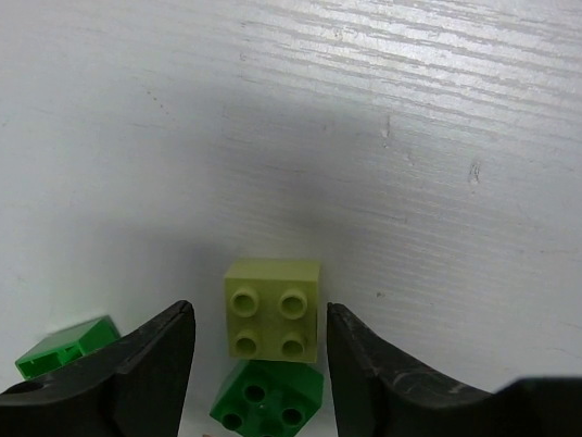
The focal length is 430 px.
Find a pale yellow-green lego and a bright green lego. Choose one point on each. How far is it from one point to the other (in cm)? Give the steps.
Pale yellow-green lego: pixel (273, 309), depth ≈ 14.0 cm
Bright green lego: pixel (266, 404), depth ≈ 15.5 cm
Offset in the image plane ≈ 3.7 cm
Depth offset = 15.5 − 14.0 = 1.5 cm
Distance = √(offset in the image plane² + depth offset²) = √(3.7² + 1.5²) = 4.0 cm
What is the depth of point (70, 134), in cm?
15.2
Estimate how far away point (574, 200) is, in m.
0.136
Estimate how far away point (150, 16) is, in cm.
13.5
